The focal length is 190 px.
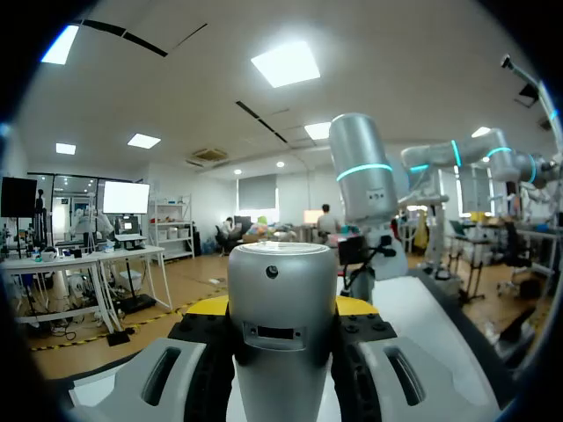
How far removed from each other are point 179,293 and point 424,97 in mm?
4467

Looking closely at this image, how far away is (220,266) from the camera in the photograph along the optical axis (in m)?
3.82

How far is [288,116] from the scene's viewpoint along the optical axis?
2706 mm

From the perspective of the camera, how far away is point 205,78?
1.58 meters

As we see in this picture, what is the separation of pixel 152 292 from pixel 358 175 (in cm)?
254.4

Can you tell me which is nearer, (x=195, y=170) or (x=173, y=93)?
(x=173, y=93)

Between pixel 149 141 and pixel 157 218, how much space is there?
6.681 ft

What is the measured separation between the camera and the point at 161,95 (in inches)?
64.47

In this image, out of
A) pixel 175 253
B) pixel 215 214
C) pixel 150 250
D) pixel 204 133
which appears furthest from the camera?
pixel 215 214

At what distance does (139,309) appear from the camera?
146.8 centimetres

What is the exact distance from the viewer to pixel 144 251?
148.1 cm

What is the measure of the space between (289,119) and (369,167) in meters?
2.96

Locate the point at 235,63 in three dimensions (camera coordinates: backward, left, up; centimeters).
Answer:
(-143.4, 54.0, 164.4)

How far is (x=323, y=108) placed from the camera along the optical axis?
245.1 cm

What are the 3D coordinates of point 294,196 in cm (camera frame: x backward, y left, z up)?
(-538.0, -24.5, 60.1)

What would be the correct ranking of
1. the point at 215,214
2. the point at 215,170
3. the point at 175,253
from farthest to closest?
1. the point at 215,214
2. the point at 215,170
3. the point at 175,253

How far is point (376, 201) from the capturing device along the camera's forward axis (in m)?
0.25

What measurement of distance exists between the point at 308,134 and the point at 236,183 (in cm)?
371.7

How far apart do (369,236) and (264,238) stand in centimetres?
215.6

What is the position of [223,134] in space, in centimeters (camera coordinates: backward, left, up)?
(-313.5, 118.5, 157.3)

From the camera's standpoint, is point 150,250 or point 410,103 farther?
point 410,103

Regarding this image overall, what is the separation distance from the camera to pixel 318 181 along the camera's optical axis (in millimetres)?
5197

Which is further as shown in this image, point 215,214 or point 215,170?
point 215,214
